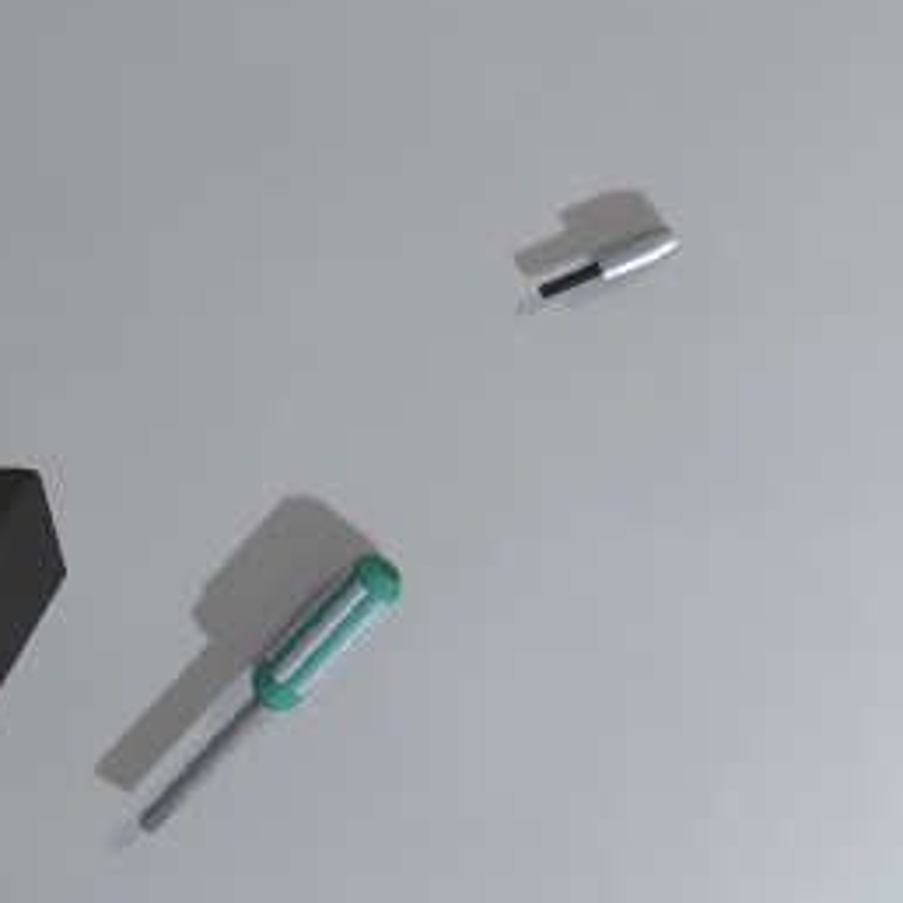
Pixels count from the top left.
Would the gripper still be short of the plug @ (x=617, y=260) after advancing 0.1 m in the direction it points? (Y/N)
Y.

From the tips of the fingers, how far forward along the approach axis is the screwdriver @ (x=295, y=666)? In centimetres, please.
16.4 cm.

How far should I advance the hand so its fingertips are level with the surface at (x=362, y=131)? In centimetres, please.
22.6 cm.

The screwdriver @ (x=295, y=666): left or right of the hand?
Left.

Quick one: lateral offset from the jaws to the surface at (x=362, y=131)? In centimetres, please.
7.4 cm to the left.

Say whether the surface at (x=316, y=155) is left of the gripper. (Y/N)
Y.

